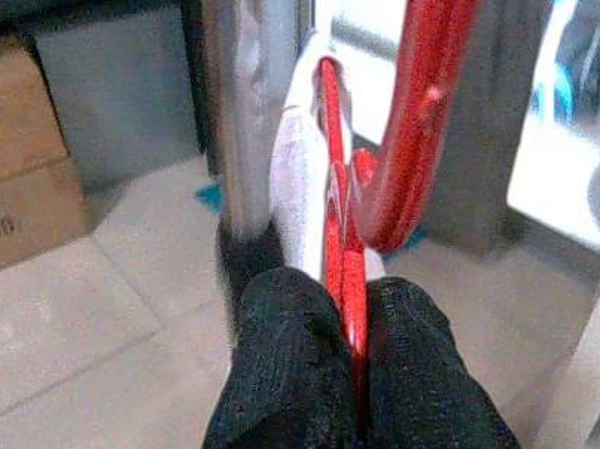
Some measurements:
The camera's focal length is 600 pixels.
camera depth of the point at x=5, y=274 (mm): 1288
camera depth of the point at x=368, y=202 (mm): 76
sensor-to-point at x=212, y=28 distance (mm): 189
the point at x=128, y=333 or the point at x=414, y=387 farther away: point at x=128, y=333
